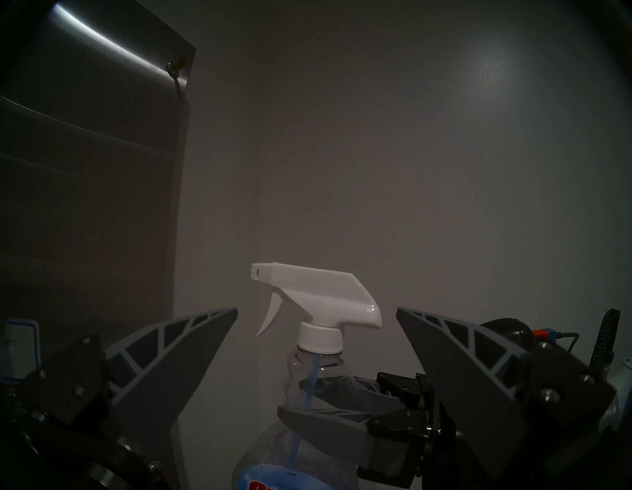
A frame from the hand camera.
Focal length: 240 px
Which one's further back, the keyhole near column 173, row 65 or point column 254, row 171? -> point column 254, row 171
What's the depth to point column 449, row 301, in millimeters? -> 417 mm
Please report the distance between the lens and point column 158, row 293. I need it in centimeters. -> 27.1 cm
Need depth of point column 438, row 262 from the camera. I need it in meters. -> 0.431 m
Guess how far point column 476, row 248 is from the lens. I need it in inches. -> 16.2 in
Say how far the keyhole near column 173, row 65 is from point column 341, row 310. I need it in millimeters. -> 394 mm
